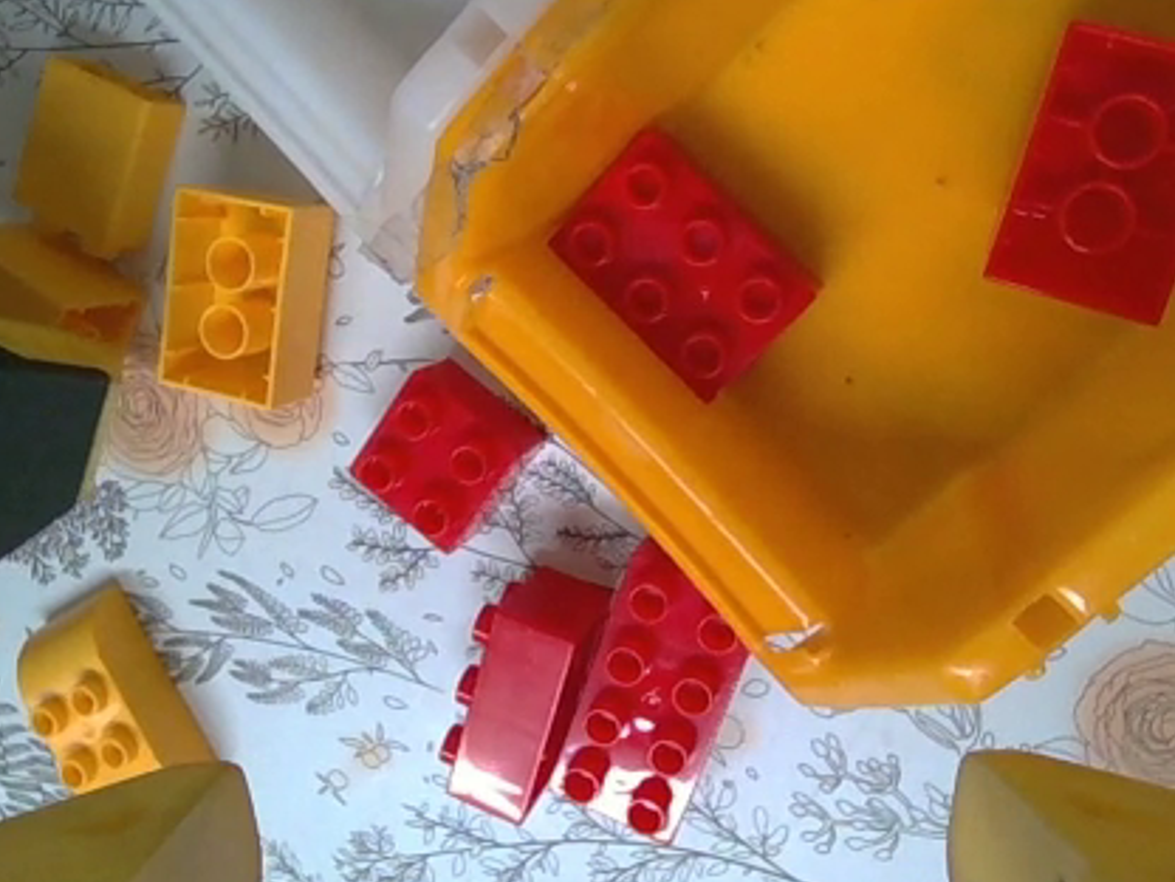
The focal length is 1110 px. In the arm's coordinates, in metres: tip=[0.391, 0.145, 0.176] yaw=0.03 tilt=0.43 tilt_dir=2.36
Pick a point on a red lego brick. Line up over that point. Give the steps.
Red lego brick: pixel (704, 286)
Where the gripper would land: (807, 457)
Gap right in the image ≈ -0.019 m
Gap up in the image ≈ 0.039 m
Image right, in the arm's axes = (cos(yaw), sin(yaw)) = (cos(0.03), sin(0.03)) = (1.000, 0.030)
Image up, in the arm's axes = (-sin(yaw), cos(yaw)) = (-0.030, 1.000)
Move = gap right * image right + gap up * image up = -0.019 * (1.000, 0.030) + 0.039 * (-0.030, 1.000) = (-0.020, 0.038) m
Goal = tip + move = (0.391, 0.145) + (-0.020, 0.038) = (0.371, 0.183) m
Length of the move = sqrt((-0.020)^2 + 0.038^2) = 0.043 m
Lined up to begin with (within 0.02 m)? 0.043 >= 0.02, so no
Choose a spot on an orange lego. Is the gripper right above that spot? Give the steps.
Orange lego: pixel (108, 710)
Where the gripper would land: (807, 457)
Gap right in the image ≈ -0.180 m
Gap up in the image ≈ -0.074 m
Image right, in the arm's axes = (cos(yaw), sin(yaw)) = (cos(0.03), sin(0.03)) = (1.000, 0.030)
Image up, in the arm's axes = (-sin(yaw), cos(yaw)) = (-0.030, 1.000)
Move = gap right * image right + gap up * image up = -0.180 * (1.000, 0.030) + (-0.074) * (-0.030, 1.000) = (-0.178, -0.079) m
Goal = tip + move = (0.391, 0.145) + (-0.178, -0.079) = (0.213, 0.066) m
Length of the move = sqrt((-0.178)^2 + (-0.079)^2) = 0.195 m
Lined up (within 0.02 m)? 0.195 >= 0.02, so no
